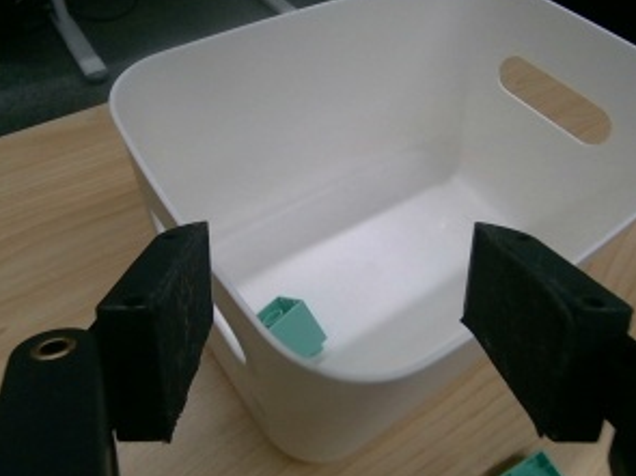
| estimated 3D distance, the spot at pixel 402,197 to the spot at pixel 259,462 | 21.5 centimetres |
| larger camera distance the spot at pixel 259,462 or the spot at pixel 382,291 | The spot at pixel 382,291 |
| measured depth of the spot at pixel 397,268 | 32.9 centimetres |
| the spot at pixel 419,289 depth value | 32.1 centimetres |
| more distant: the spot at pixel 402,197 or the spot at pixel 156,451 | The spot at pixel 402,197 |
